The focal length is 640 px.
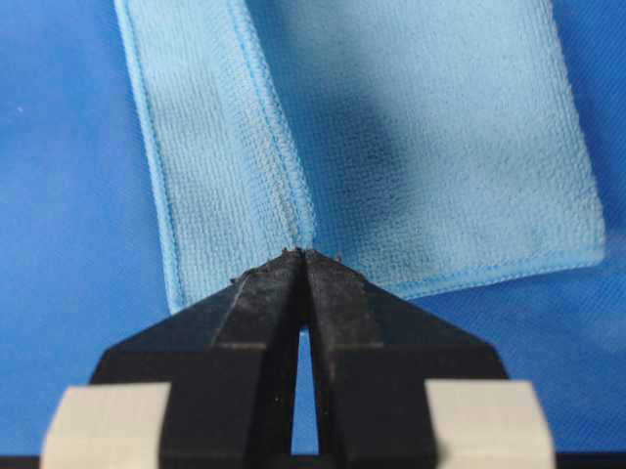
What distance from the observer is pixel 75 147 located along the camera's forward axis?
0.690 ft

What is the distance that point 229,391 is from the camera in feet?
0.244

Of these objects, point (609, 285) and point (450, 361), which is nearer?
point (450, 361)

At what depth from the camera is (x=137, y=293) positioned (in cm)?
20.6

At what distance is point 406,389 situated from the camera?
0.076 metres

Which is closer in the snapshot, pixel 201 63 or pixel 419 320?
pixel 419 320

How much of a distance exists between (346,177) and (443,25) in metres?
0.055

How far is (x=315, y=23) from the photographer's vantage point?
194mm

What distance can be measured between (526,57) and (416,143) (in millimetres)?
42

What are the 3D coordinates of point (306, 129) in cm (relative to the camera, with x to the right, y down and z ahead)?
(-0.1, -3.5, 19.3)

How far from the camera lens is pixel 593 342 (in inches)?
7.23

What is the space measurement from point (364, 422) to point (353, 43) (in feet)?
0.482

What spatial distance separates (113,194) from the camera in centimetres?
20.8

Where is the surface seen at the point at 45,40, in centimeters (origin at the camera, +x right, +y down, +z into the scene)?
(-8.8, -6.8, 21.1)

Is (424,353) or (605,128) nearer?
(424,353)

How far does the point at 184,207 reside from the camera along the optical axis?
19.1 cm

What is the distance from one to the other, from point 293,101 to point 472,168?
0.057m

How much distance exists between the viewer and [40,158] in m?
0.213

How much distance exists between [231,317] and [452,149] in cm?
11.3

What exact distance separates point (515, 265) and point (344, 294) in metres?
0.094

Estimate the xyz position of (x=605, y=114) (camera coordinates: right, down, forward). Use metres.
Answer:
(0.086, -0.037, 0.183)
